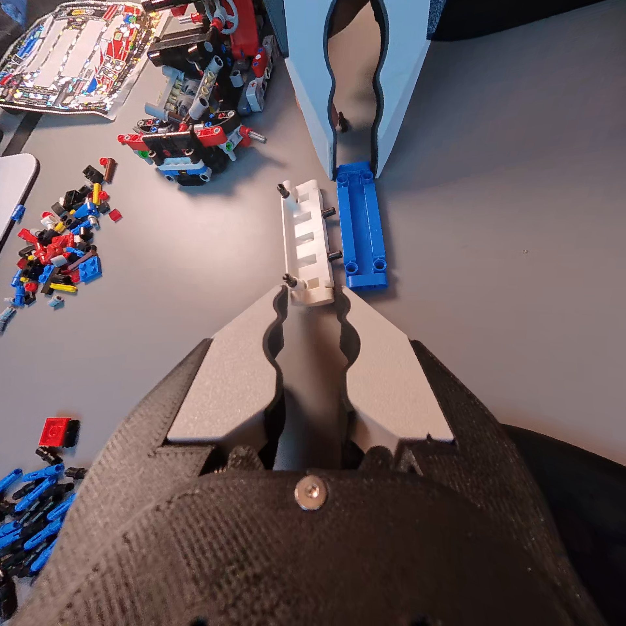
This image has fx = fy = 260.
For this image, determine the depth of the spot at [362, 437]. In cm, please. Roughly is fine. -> 7 cm.
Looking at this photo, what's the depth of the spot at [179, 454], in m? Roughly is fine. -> 0.06 m.
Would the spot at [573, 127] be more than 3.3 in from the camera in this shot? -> Yes.
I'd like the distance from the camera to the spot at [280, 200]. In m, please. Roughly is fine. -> 0.19 m.
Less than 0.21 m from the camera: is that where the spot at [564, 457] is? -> Yes.
